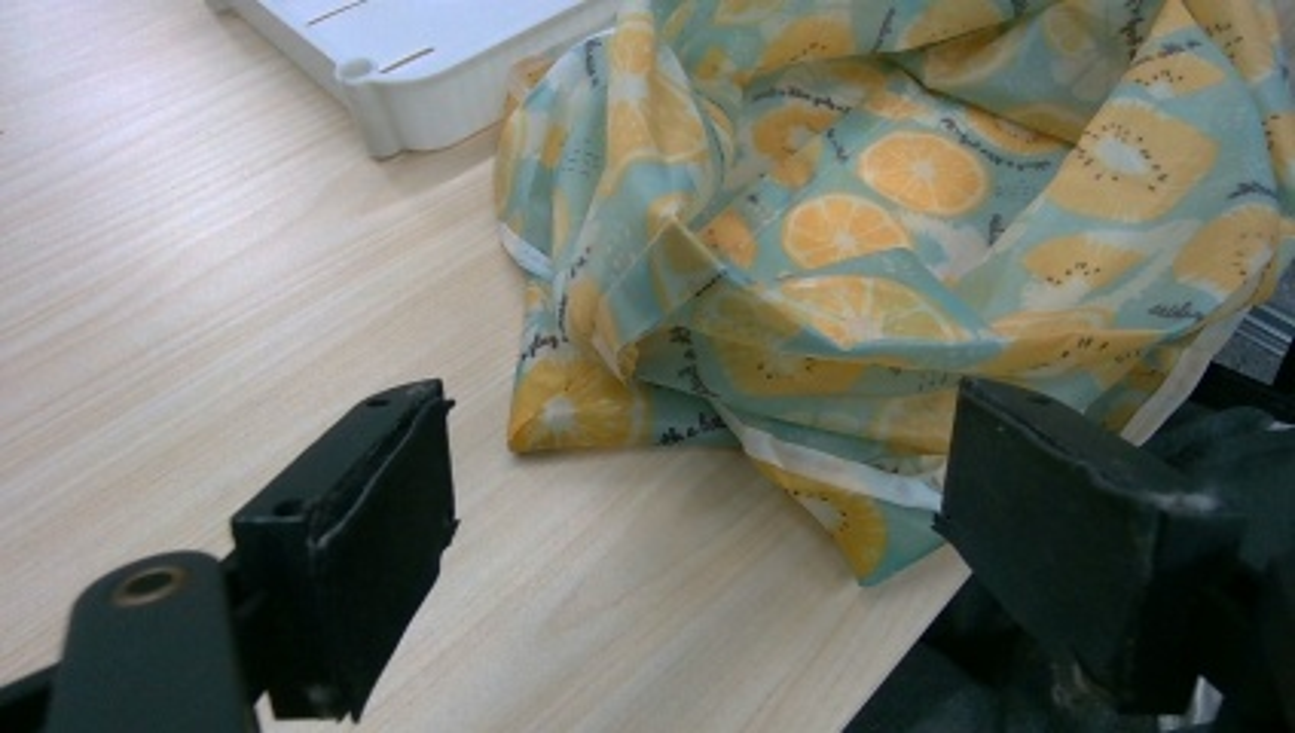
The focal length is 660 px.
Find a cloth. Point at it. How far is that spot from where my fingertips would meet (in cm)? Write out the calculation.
Where the fingertips would meet: at (707, 404), depth ~ 11.2 cm
Cloth: at (917, 230), depth ~ 24.9 cm
Ahead = object depth - fingertip depth = 24.9 - 11.2 = 13.7 cm
Right of the fingertips ~ 9.3 cm
Down from the fingertips ~ -5.7 cm
Total distance = sqrt(ahead**2 + right**2 + down**2) = sqrt(13.7**2 + 9.3**2 + (-5.7)**2) = 17.5 cm
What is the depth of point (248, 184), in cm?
26.8
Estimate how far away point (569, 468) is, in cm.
19.9
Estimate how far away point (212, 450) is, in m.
0.199
